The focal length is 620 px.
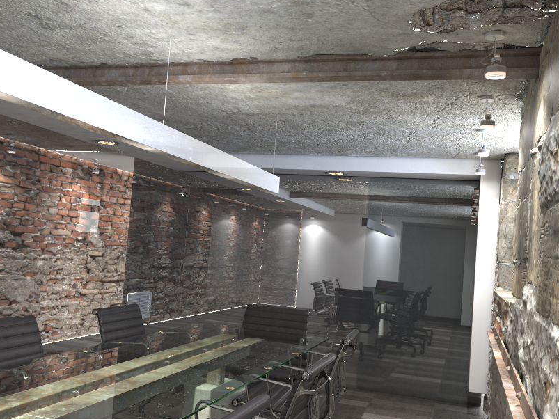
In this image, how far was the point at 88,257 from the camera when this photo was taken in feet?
19.7

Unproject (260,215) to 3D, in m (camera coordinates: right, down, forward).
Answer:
(-0.20, 0.06, 6.29)

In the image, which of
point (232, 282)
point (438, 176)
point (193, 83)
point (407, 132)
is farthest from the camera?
point (232, 282)

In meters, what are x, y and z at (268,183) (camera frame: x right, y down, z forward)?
(-0.07, -0.17, 3.95)

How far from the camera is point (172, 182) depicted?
6.60 metres

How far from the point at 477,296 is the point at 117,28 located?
383 centimetres

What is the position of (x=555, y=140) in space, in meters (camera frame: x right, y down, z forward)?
(0.79, -0.20, 1.80)

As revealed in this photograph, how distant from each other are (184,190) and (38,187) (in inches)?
66.4

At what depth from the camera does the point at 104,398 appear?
2.06m

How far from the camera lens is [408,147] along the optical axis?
5011 mm

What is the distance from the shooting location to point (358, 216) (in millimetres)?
5998

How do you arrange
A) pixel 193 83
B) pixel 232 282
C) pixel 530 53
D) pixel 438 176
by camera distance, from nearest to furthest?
pixel 530 53, pixel 193 83, pixel 438 176, pixel 232 282

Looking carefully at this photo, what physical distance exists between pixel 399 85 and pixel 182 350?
176cm

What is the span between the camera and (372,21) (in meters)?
2.39

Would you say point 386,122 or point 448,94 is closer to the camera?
point 448,94

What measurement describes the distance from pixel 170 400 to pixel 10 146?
138 inches

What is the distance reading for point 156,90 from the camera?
12.1ft

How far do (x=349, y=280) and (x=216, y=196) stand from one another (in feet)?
5.37

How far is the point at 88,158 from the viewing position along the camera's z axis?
5931 mm

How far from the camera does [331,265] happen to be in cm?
603

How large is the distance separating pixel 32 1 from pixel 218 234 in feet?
13.7

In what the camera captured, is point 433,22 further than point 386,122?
No

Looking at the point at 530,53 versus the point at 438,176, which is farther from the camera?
the point at 438,176
